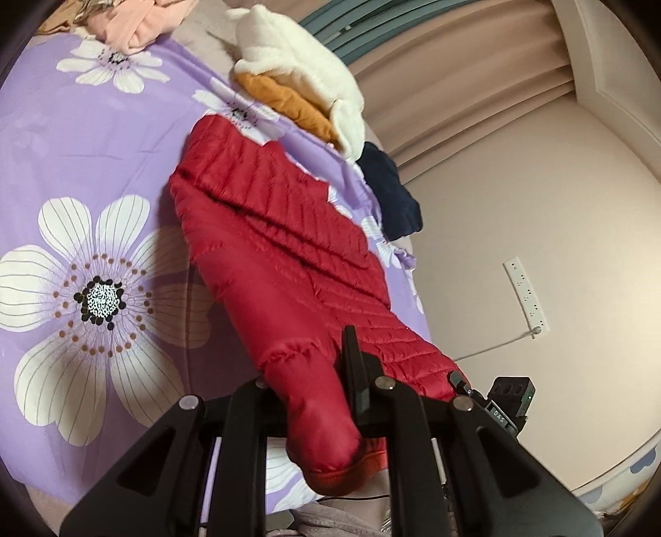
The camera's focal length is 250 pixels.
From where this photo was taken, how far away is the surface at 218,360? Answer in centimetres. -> 22.9
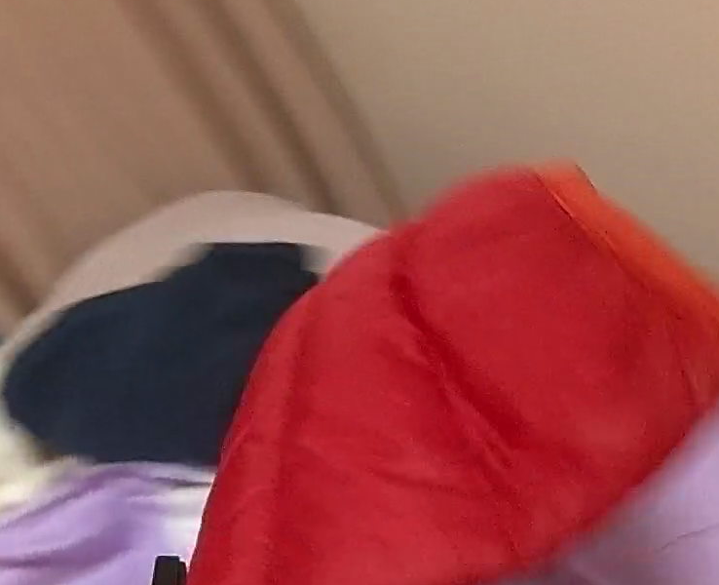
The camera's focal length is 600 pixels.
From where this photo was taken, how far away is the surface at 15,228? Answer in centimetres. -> 112.4
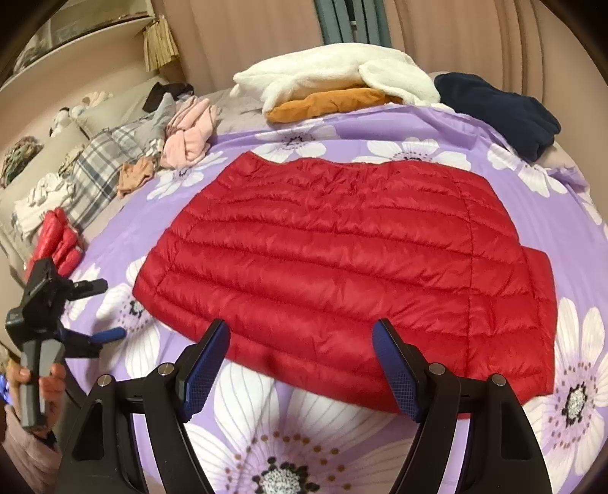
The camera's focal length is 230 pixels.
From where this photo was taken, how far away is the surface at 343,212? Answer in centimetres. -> 20.2
